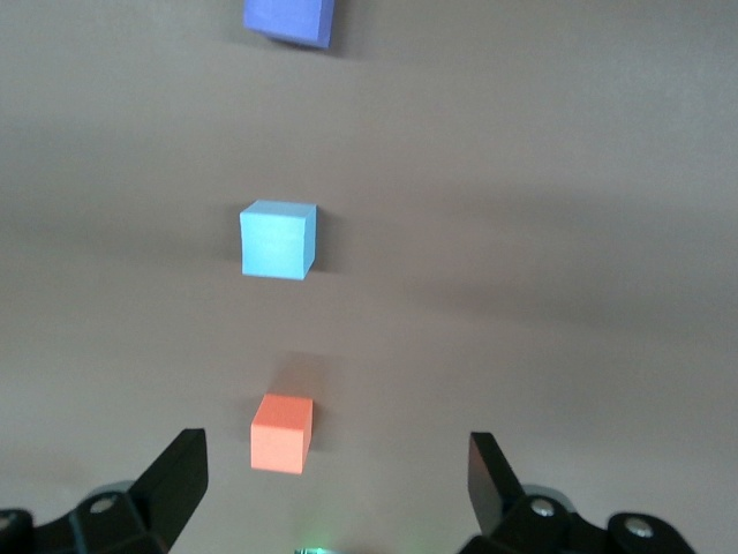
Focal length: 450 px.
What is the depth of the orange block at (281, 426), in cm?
50.9
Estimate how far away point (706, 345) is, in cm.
49.7
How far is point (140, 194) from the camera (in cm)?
46.5
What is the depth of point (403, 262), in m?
0.479
